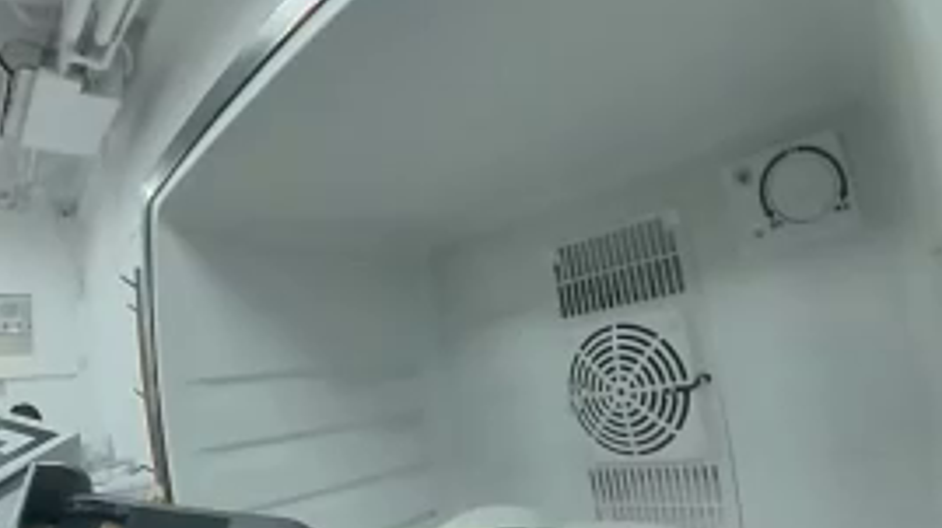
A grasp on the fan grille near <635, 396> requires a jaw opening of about 7.9 centimetres.
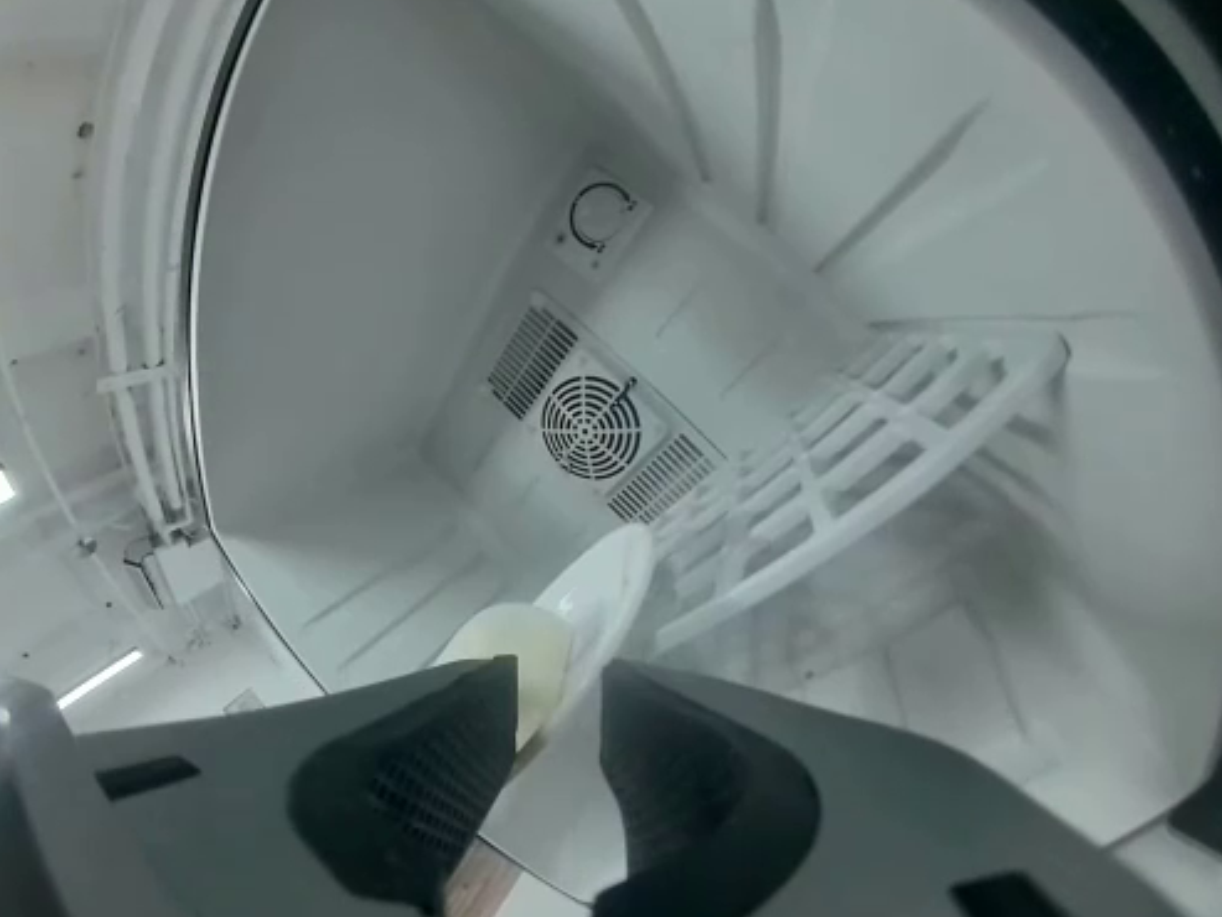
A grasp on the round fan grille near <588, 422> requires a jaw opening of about 7.7 centimetres.
